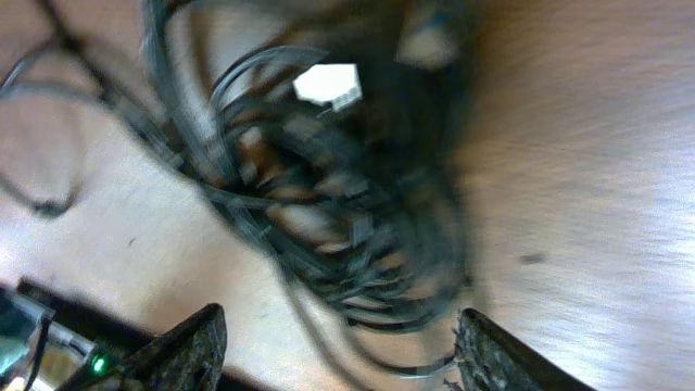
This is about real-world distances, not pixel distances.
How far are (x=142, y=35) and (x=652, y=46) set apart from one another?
0.140 m

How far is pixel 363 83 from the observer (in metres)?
0.094

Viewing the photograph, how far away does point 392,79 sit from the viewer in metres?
0.090

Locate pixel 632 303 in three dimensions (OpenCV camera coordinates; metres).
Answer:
(0.083, 0.032, 0.101)

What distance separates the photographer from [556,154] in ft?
0.281

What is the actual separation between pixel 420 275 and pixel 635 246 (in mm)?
61

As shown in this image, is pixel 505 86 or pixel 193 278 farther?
pixel 193 278

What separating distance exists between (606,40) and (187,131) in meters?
0.132

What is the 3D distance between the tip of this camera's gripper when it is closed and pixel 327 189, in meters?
0.043

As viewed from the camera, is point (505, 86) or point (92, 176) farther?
point (92, 176)

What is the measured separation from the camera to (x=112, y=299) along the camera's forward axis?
320 mm

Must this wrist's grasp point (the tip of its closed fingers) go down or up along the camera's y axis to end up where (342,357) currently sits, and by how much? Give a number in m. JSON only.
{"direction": "down", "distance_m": 0.057}

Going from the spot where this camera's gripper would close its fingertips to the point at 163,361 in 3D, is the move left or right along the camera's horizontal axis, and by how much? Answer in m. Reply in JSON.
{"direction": "left", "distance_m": 0.033}

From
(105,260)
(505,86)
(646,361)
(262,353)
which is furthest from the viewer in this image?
(105,260)

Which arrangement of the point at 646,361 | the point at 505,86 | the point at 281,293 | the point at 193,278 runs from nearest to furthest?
1. the point at 505,86
2. the point at 646,361
3. the point at 281,293
4. the point at 193,278

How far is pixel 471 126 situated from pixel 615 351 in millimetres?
91

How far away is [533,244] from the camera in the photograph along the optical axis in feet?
0.338

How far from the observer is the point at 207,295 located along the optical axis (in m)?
0.223

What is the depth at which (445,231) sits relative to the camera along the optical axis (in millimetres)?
111

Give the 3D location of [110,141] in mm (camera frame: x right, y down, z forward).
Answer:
(-111, -25, 166)

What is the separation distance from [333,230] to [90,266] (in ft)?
0.871

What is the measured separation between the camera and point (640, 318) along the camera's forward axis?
10.3 cm

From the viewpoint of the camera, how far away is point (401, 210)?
0.109m

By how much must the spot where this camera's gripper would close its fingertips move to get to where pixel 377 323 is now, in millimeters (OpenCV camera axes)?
(15, 22, 61)

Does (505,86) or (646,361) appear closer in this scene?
(505,86)

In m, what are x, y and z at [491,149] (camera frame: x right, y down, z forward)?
(0.038, -0.012, 0.092)

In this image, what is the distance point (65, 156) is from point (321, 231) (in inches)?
6.42
